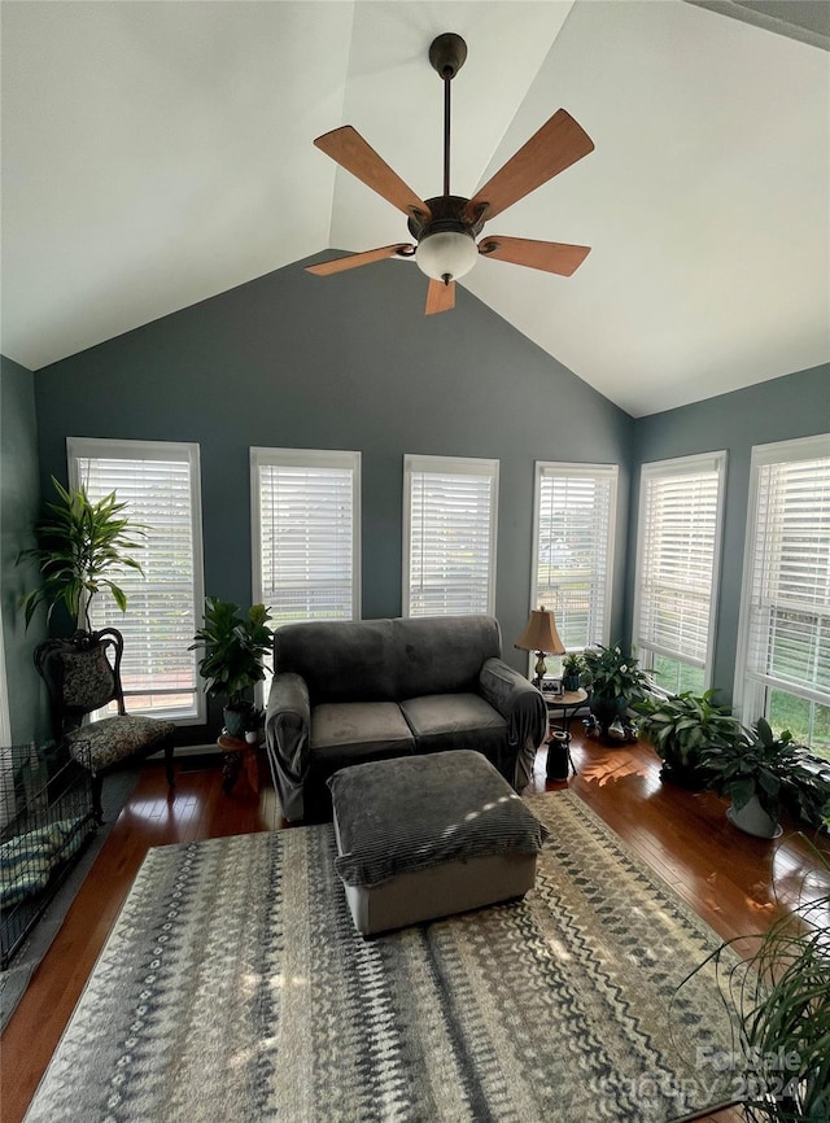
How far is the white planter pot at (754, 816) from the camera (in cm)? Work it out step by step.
Endpoints: (727, 808), (780, 835)
True span ≈ 33.7 cm
Span in the image = √((780 - 727)² + (835 - 808)²) = 59 px
Focal length ≈ 470 px
Depth = focal length × true span / span in the image = 470 × 33.7 / 59 = 268.5 cm
